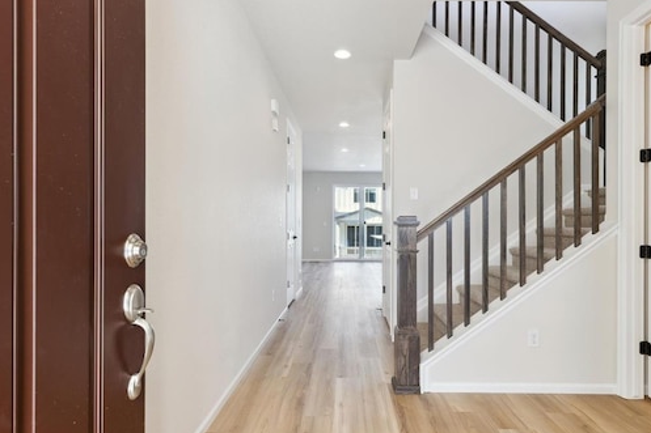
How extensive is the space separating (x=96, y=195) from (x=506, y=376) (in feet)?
8.71

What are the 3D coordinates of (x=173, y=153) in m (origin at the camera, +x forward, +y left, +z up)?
(1.76, 0.63, 0.26)

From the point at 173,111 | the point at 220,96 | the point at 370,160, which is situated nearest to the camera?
the point at 173,111

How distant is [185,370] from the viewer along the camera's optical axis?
6.04 ft

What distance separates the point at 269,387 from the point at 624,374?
229cm

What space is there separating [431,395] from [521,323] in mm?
754

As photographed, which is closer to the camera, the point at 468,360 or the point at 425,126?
the point at 468,360

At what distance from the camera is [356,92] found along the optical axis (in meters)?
4.83

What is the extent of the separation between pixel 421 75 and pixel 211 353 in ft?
9.67

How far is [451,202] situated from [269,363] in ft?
6.89

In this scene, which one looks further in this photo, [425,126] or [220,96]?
[425,126]

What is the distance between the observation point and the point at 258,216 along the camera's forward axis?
3.40 m

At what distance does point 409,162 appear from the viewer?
12.2 ft

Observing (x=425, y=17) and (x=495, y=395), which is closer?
(x=495, y=395)

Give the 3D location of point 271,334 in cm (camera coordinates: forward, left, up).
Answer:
(398, 52, -115)

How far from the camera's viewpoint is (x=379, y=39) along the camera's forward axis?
3.36 metres

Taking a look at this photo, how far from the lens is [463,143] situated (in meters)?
3.73

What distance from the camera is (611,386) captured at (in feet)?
8.34

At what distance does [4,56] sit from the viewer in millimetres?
593

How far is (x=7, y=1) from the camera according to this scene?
60 centimetres

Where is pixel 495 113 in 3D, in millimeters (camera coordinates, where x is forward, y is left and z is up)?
(3739, -1565, 944)

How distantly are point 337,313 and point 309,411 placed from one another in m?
2.76

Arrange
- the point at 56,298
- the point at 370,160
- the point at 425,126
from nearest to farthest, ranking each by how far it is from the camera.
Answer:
the point at 56,298, the point at 425,126, the point at 370,160
